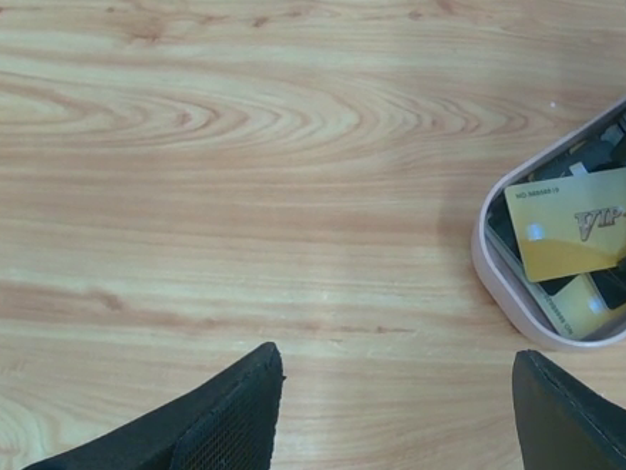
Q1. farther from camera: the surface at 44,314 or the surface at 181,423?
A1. The surface at 44,314

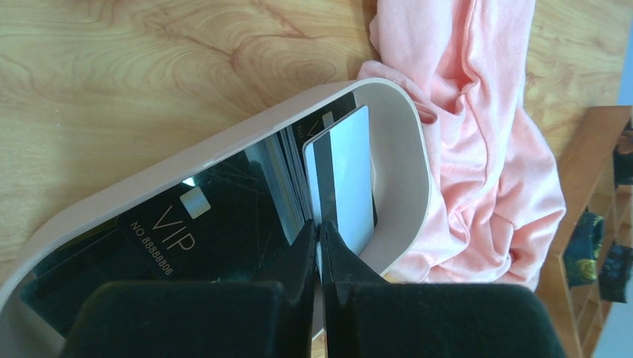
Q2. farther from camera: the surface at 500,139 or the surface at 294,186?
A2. The surface at 500,139

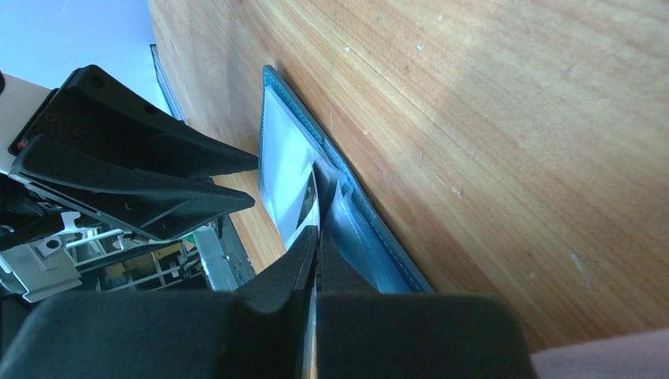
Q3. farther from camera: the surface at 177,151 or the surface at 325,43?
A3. The surface at 177,151

